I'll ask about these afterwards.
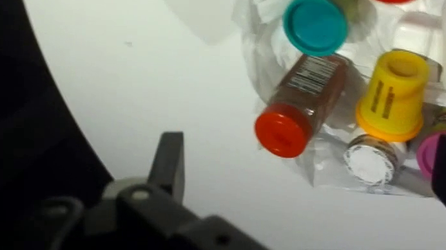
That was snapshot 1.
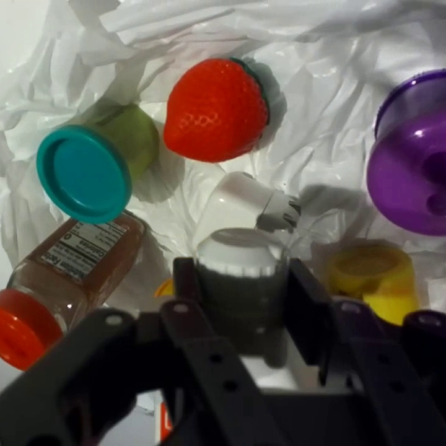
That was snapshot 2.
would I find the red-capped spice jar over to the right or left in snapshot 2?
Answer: left
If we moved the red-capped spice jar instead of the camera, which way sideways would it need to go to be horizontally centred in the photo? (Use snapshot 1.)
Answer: left
